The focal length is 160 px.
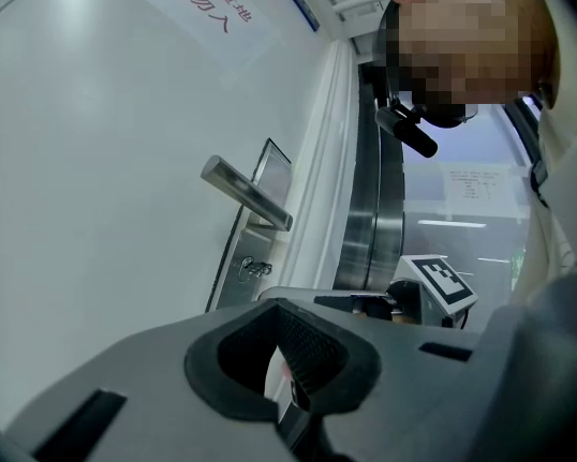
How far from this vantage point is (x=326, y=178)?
333 mm

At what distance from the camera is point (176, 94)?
4.67 inches

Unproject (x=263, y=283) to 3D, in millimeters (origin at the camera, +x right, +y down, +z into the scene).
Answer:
(-40, 86, 255)

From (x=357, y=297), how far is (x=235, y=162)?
0.21m

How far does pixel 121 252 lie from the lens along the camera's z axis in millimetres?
106

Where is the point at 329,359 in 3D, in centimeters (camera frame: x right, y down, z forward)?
(2.1, 6.4, 6.8)

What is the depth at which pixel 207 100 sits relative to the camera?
0.490ft

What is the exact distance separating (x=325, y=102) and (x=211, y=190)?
37.5 centimetres

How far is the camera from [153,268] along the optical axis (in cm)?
13.3

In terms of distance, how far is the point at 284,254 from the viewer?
0.862 ft

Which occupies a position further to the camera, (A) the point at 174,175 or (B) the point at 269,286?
(B) the point at 269,286

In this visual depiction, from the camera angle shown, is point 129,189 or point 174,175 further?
point 174,175

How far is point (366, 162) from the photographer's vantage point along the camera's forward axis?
0.64 meters

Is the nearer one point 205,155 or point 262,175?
point 205,155

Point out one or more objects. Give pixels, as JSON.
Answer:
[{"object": "door", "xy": [76, 197]}]

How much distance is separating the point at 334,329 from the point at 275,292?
2.64 inches

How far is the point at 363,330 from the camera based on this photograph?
71 millimetres

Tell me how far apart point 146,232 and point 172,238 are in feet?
0.09
